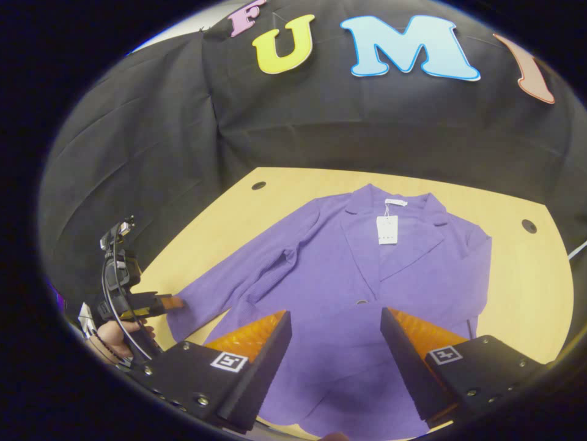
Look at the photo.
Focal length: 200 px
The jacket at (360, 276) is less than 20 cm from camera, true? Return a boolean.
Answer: false
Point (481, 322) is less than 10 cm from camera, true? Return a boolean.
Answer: false
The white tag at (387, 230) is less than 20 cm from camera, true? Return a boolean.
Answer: false
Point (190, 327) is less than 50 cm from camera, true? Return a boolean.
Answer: true
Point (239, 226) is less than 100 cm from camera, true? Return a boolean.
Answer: true
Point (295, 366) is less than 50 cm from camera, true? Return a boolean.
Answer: true
